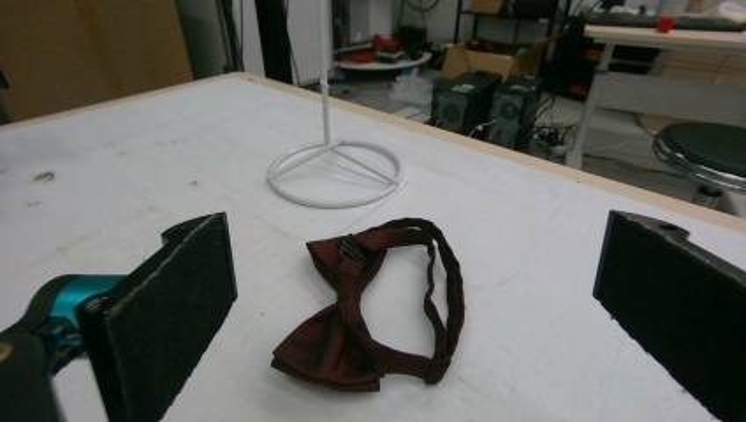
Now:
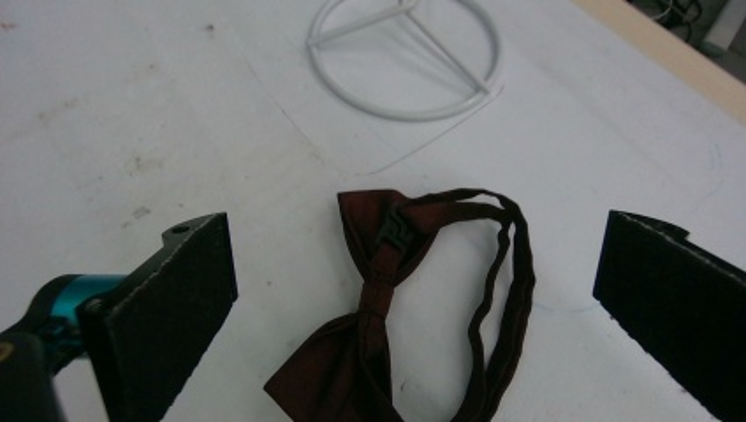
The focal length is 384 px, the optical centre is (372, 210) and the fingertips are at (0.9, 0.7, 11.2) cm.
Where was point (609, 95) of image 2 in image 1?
[477, 175]
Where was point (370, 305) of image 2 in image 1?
[345, 294]
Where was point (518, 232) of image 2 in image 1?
[439, 244]
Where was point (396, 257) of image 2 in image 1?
[357, 265]
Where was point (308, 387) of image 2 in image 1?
[308, 352]
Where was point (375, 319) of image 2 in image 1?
[351, 301]
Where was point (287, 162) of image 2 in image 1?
[264, 242]
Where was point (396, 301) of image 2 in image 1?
[364, 303]
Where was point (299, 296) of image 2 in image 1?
[288, 316]
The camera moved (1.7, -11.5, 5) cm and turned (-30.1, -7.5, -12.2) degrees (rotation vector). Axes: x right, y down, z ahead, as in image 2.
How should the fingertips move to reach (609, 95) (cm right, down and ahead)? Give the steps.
Match in image 1: (477, 175)
Lens distortion: small
With the camera's turn undone = (477, 175) rotated by (30.1, 7.5, 12.2) degrees = (594, -30)
Shift in y = -30 − 95 = -125 px
Pixels from centre = -30 − 210 = -240 px
Depth = (focal length × move down − pixels from centre × move ahead) ÷ shift = (384 × (-11.5) − (-240) × 5) ÷ (-125) = (-4416 − (-1200)) ÷ (-125) = -3216 ÷ (-125) = 25.7 cm
Right of the camera ≈ 16.0 cm
Down from the camera ≈ -7.8 cm
From the fingertips = (right, down, depth) − fingertips = (16.0, -7.8, 25.7) − (0.9, 0.7, 11.2) = (15.1, -8.5, 14.5) cm
Between the fingers? no
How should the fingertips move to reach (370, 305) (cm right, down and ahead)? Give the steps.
Match in image 1: (345, 294)
Lens distortion: small
With the camera's turn undone = (345, 294) rotated by (30.1, 7.5, 12.2) degrees = (401, 86)
Shift in y = 86 − 305 = -219 px
Pixels from centre = 86 − 210 = -124 px
Depth = (focal length × move down − pixels from centre × move ahead) ÷ shift = (384 × (-11.5) − (-124) × 5) ÷ (-219) = (-4416 − (-620)) ÷ (-219) = -3796 ÷ (-219) = 17.3 cm
Right of the camera = (x − centre x) × depth ÷ focal length = (370 − 372) × 17.3 ÷ 384 = -0.1 cm
Down from the camera = (y − centre y) × depth ÷ focal length = (305 − 210) × 17.3 ÷ 384 = 4.3 cm
From the fingertips = (right, down, depth) − fingertips = (-0.1, 4.3, 17.3) − (0.9, 0.7, 11.2) = (-1.0, 3.6, 6.1) cm
Between the fingers? no
